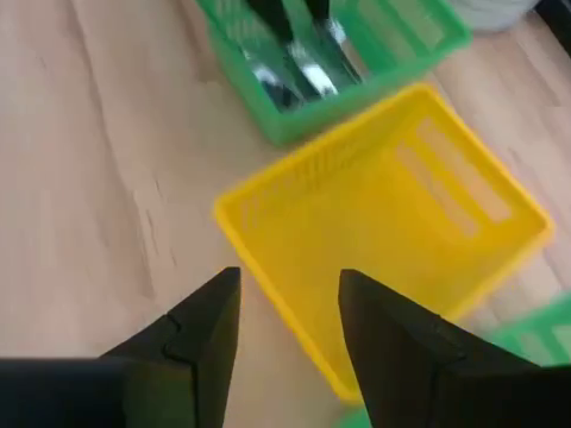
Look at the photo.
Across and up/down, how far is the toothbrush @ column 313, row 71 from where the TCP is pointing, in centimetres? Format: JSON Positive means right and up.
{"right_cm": 2.8, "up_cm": 5.6}
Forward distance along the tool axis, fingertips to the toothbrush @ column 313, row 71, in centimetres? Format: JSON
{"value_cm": 20.8}
